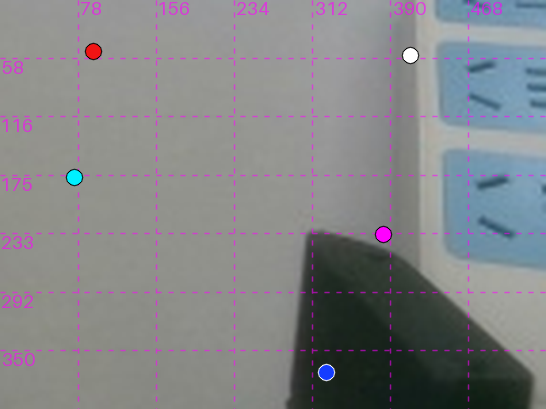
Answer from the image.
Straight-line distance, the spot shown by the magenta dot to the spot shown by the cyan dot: 0.085 m.
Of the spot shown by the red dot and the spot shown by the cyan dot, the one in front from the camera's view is the spot shown by the cyan dot.
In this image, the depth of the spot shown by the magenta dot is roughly 0.230 m.
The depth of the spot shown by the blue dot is 0.095 m.
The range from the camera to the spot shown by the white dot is 0.241 m.
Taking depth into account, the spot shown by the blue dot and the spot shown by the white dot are 0.160 m apart.
